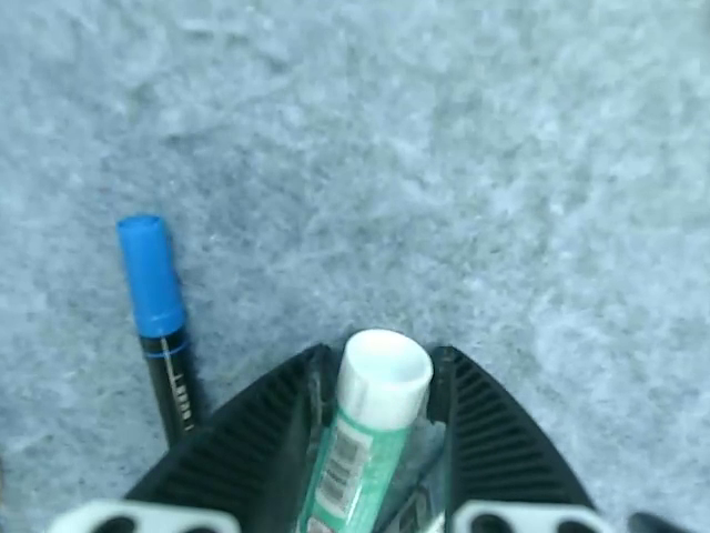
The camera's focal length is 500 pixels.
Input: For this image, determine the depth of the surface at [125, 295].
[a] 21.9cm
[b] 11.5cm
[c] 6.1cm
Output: [b]
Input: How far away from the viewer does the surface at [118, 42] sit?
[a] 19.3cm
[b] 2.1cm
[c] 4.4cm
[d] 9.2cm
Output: [d]
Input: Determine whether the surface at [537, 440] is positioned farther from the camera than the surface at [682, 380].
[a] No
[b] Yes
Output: [a]
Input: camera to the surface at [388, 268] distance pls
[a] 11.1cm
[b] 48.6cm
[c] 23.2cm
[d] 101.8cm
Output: [a]
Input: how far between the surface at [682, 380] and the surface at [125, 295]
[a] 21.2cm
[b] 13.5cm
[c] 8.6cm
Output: [b]
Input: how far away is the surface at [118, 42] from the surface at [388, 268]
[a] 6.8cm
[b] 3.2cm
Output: [a]
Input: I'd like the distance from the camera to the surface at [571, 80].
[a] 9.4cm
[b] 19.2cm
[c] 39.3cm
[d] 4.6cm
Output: [a]
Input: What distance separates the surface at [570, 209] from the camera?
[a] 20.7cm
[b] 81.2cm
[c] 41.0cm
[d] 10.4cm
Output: [d]
